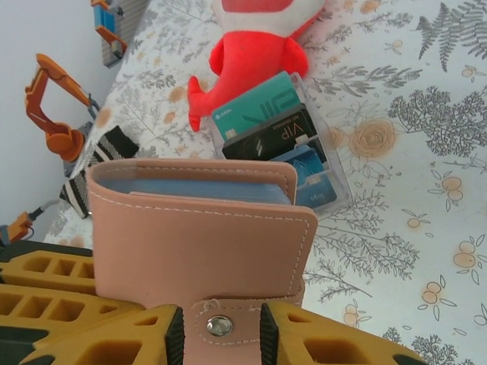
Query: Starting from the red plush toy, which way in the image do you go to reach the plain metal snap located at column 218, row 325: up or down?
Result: Down
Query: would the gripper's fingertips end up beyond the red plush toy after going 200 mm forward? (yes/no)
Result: No
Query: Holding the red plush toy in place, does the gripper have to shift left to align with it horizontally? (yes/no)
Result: No
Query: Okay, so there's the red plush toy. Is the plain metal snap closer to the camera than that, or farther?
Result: Closer
